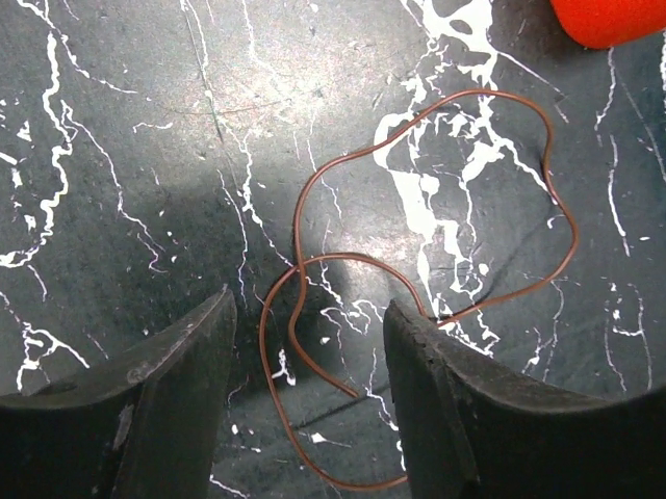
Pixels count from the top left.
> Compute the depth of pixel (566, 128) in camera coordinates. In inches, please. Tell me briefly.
Approximately 7.4 in.
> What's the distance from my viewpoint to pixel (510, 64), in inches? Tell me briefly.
I'd estimate 7.0 in.
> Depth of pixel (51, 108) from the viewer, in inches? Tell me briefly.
The depth is 5.6 in.
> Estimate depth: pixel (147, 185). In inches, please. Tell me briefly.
Maybe 6.0 in.
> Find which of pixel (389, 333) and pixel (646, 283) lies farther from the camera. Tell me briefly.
Pixel (646, 283) is the more distant one.
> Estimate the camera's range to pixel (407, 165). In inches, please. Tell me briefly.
I'd estimate 6.9 in.
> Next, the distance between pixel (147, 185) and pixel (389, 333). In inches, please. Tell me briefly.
3.8 in
